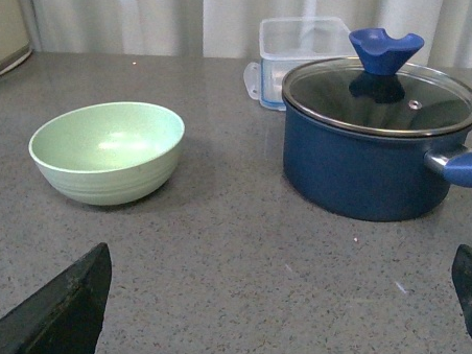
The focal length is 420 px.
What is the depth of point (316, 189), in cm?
35.8
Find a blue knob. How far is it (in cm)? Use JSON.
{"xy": [386, 51], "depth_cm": 33.1}
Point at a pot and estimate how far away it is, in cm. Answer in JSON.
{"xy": [375, 150], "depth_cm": 30.9}
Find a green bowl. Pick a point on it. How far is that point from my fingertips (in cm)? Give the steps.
Where the fingertips would meet: pixel (272, 255), depth ≈ 10.0 cm
Green bowl: pixel (107, 150), depth ≈ 42.3 cm
Ahead = object depth − fingertip depth = 42.3 − 10.0 = 32.3 cm
Right of the fingertips ≈ -14.3 cm
Down from the fingertips ≈ -3.4 cm
Distance = √(ahead² + right² + down²) = √(32.3² + (-14.3)² + (-3.4)²) = 35.5 cm
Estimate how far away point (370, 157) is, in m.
0.313
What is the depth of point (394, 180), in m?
0.321
